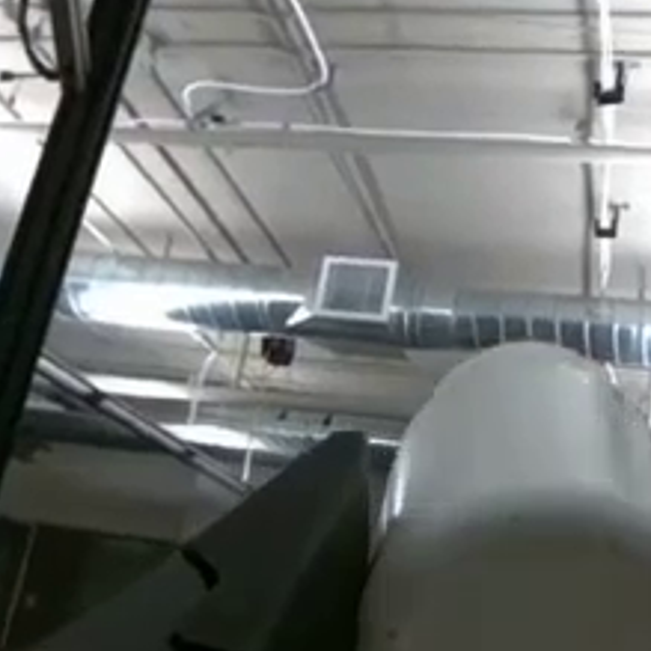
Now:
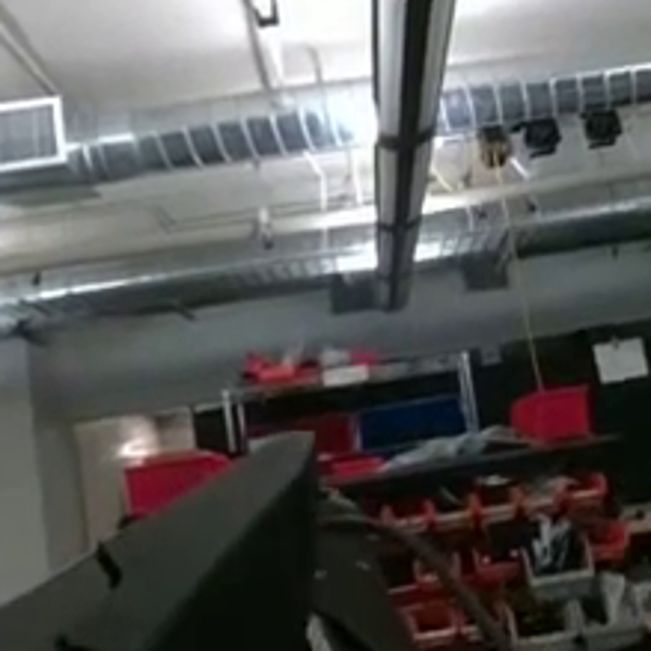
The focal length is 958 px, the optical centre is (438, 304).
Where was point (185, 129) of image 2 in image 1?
[501, 316]
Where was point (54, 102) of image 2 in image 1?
[391, 266]
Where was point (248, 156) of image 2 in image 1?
[553, 354]
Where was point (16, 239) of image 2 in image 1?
[320, 379]
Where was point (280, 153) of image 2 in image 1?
[585, 359]
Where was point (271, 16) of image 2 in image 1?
[610, 228]
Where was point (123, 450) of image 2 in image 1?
hidden
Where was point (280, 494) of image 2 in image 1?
on the gripper
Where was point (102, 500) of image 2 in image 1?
hidden
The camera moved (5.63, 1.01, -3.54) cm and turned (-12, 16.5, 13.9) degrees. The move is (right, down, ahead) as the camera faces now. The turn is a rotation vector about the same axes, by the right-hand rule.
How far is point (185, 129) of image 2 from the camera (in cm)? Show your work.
Match in image 1: (501, 316)
Lens distortion: small
Corrected for the turn = (501, 316) rotated by (12, -16.5, -13.9) degrees = (197, 130)
Parallax in x = 197 - 185 = 12 px
Pixels from centre = 197 - 438 = -241 px
Depth = (focal length * move right - pixels from centre * move ahead) / parallax = (958 * 5.63 - (-241) * (-3.54)) / 12 = (5393.54 - 853.14) / 12 = 4540.4 / 12 = 378.4 cm
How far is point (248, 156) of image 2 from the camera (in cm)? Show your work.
Match in image 1: (553, 354)
Lens distortion: small
Corrected for the turn = (553, 354) rotated by (12, -16.5, -13.9) degrees = (260, 157)
Parallax in x = 260 - 248 = 12 px
Pixels from centre = 260 - 438 = -178 px
Depth = (focal length * move right - pixels from centre * move ahead) / parallax = (958 * 5.63 - (-178) * (-3.54)) / 12 = (5393.54 - 630.12) / 12 = 4763.42 / 12 = 397.0 cm
